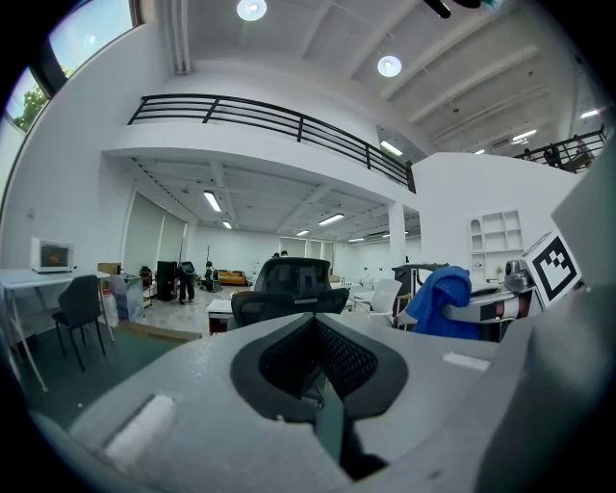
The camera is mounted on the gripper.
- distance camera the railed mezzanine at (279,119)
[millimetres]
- 2031 mm
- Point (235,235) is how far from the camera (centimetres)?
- 542.3 cm
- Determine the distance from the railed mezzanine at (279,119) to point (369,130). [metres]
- 2.415 m
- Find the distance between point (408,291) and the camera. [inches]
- 75.2 in
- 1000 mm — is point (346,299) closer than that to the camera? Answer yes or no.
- yes
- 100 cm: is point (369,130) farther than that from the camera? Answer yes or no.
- yes
